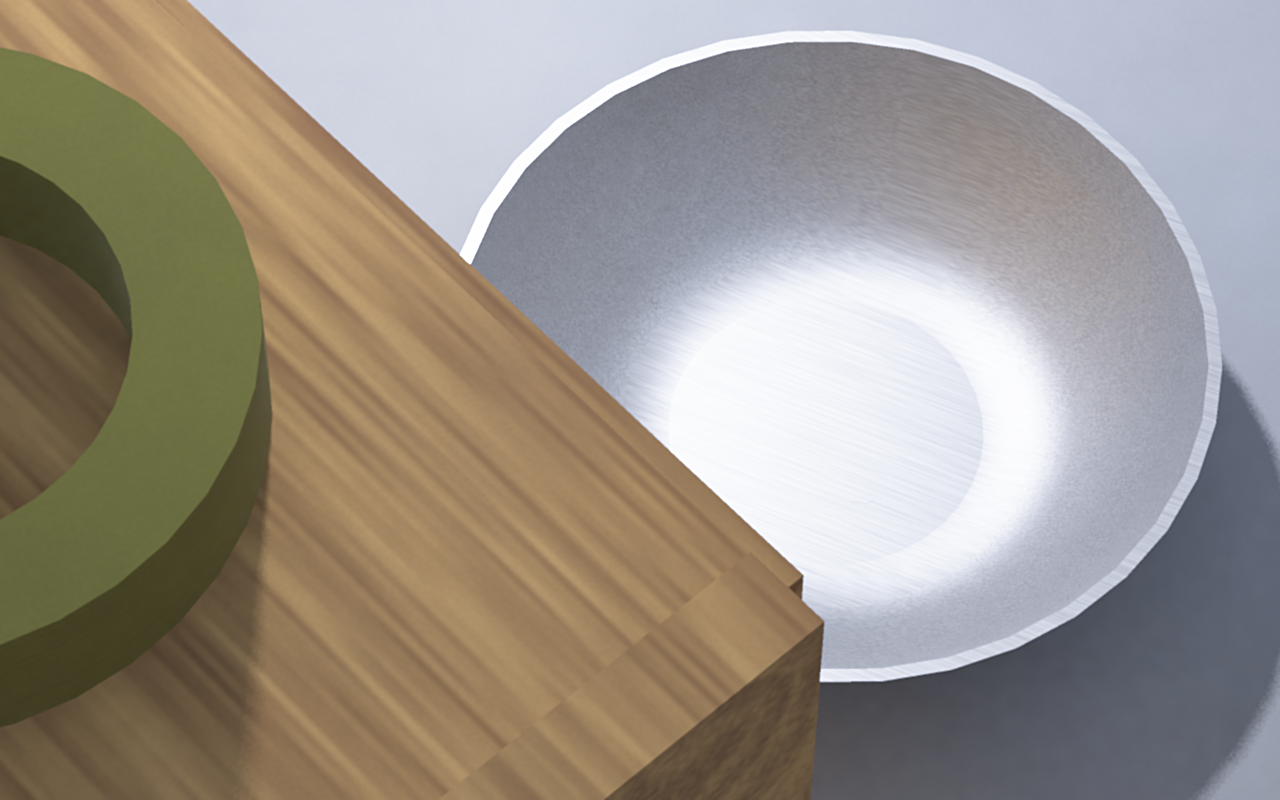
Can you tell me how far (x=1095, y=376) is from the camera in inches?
39.95

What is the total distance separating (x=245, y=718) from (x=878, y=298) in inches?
15.25

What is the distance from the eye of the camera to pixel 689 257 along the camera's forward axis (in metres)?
1.04

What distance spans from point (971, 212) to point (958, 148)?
0.050 feet

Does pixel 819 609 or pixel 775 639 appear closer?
pixel 775 639

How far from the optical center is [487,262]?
1004 millimetres

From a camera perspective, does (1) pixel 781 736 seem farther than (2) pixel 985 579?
No

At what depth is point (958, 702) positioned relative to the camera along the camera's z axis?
0.98 meters

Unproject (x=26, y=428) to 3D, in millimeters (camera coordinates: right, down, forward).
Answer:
(-97, 5, 703)

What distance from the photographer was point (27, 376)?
0.71 metres

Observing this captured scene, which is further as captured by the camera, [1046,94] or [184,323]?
[1046,94]

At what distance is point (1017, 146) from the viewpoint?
103.1cm

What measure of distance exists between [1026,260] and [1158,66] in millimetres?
77

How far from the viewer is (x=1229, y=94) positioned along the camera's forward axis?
1.07 metres

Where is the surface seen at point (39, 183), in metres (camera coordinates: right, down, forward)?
(-0.095, -0.034, 0.702)

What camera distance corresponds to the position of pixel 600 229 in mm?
1029

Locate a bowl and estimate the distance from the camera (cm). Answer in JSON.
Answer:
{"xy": [879, 325], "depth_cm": 103.4}

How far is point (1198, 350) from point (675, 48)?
166 mm
